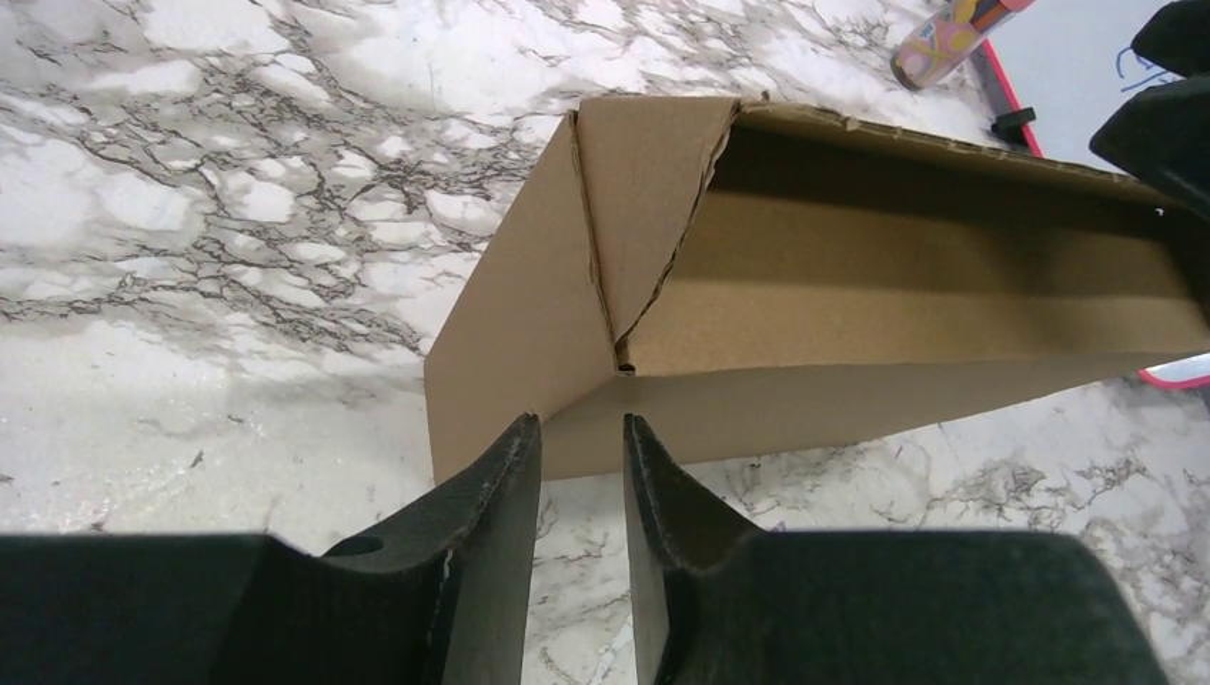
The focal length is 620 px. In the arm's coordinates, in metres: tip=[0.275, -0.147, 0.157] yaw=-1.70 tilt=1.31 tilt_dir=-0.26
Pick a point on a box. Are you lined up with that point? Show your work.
Box: at (792, 277)
Where the gripper would land, going straight down: (580, 428)
Gap right in the picture ≈ 0.036 m
Gap up in the picture ≈ 0.029 m
Picture right, in the arm's axes = (cos(yaw), sin(yaw)) = (cos(-1.70), sin(-1.70)) = (-0.129, -0.992)
Picture up, in the arm's axes = (-sin(yaw), cos(yaw)) = (0.992, -0.129)
Move = gap right × picture right + gap up × picture up = 0.036 × (-0.129, -0.992) + 0.029 × (0.992, -0.129) = (0.024, -0.039) m
New position = tip + move = (0.275, -0.147) + (0.024, -0.039) = (0.299, -0.186) m
Distance to move = √(0.024² + (-0.039)²) = 0.046 m
Lined up (within 0.02 m)? 0.046 ≥ 0.02, so no
